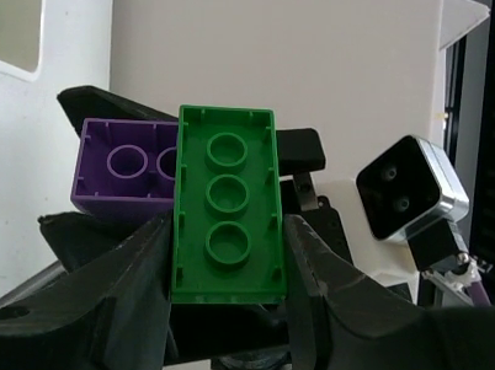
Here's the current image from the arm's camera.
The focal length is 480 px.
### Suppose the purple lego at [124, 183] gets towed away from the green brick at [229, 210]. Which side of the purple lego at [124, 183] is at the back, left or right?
right

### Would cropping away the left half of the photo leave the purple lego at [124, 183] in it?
no

